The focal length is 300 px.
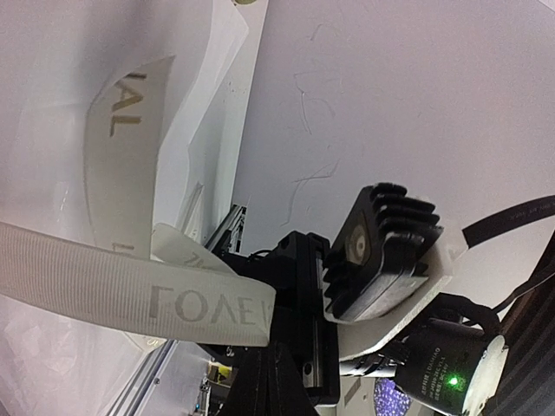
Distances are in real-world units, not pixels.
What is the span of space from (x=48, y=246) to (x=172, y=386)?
1.658 ft

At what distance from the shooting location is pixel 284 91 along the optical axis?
0.620 meters

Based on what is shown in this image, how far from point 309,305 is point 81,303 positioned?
104 millimetres

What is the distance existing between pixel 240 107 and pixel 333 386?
52.3 centimetres

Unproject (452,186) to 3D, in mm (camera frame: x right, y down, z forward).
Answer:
(445, -39, 629)

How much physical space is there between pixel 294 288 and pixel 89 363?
0.147 metres

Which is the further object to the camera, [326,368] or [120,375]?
[120,375]

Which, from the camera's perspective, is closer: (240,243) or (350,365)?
(350,365)

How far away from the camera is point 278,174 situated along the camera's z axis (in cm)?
69.1

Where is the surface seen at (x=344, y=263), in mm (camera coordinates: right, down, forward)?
(28, 23, 107)

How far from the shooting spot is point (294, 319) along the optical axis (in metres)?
0.132

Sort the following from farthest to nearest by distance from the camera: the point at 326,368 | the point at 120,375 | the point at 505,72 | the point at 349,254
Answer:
the point at 505,72 → the point at 120,375 → the point at 326,368 → the point at 349,254

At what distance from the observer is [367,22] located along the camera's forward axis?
534mm

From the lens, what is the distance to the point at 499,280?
0.700 meters

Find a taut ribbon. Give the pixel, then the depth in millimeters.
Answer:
(105, 287), 74 millimeters

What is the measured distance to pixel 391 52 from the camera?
0.549 metres

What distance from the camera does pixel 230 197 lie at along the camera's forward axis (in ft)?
2.218

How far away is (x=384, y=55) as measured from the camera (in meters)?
0.554
